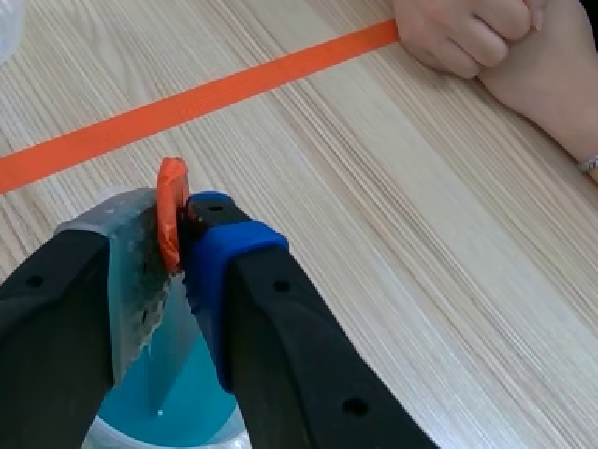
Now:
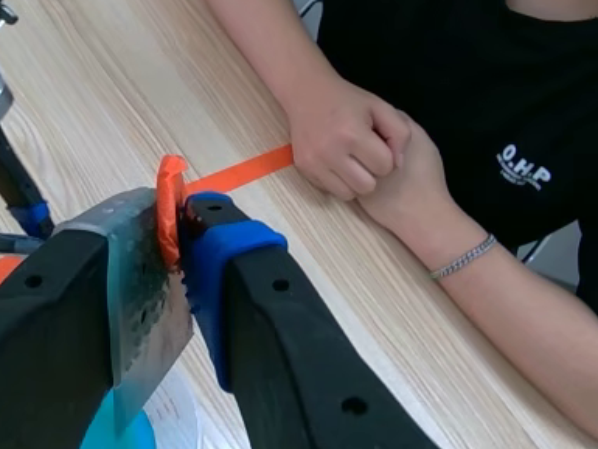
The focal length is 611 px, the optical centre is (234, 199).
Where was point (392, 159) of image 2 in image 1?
[528, 18]
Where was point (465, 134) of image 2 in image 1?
out of view
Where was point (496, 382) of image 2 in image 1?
out of view
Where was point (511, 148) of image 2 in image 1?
out of view
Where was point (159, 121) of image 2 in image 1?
out of view
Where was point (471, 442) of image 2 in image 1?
out of view
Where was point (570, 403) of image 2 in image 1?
out of view
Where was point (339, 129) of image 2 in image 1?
out of view
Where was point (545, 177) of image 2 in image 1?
out of view
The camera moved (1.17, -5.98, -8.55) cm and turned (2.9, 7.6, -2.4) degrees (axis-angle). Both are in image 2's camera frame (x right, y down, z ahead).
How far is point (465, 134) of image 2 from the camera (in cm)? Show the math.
In image 1: out of view, so can't triangulate
Depth by eye ≈ 57.5 cm
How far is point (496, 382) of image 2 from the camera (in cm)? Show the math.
In image 1: out of view, so can't triangulate
Depth by eye ≈ 52.4 cm
